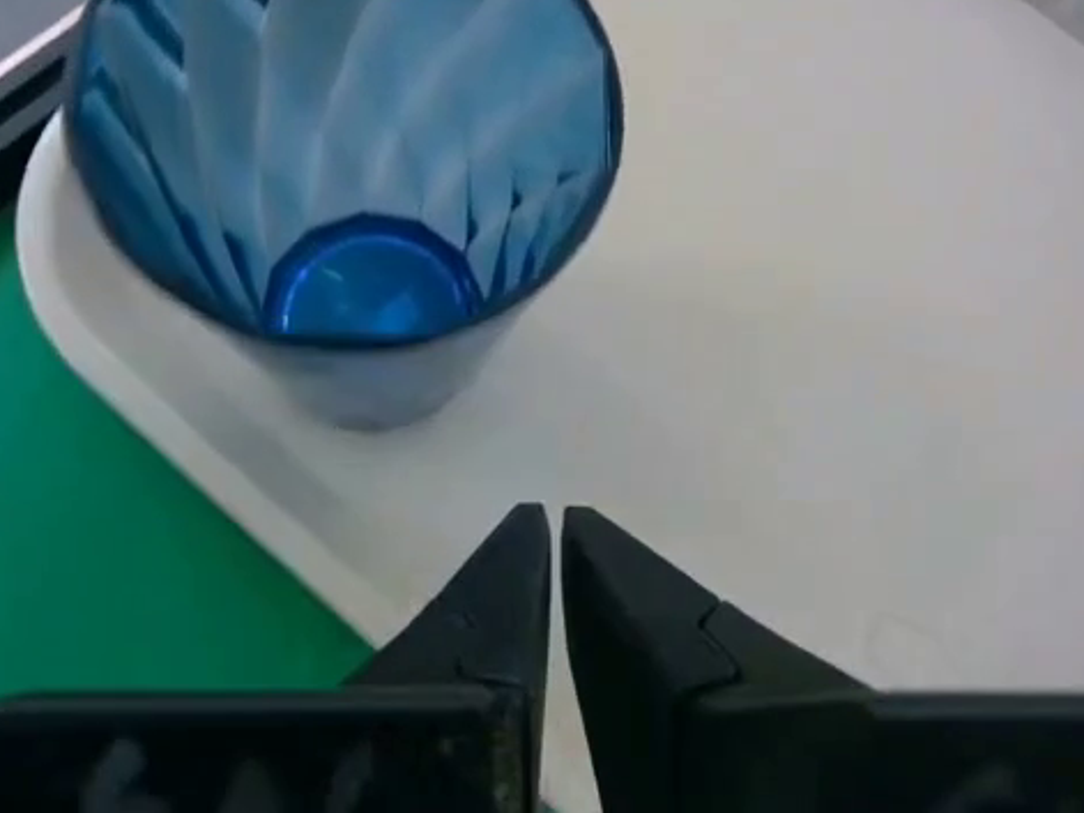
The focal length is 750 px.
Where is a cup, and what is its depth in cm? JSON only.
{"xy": [348, 137], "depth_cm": 19.2}
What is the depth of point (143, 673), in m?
0.203
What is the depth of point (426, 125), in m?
0.184
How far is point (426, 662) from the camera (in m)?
0.061
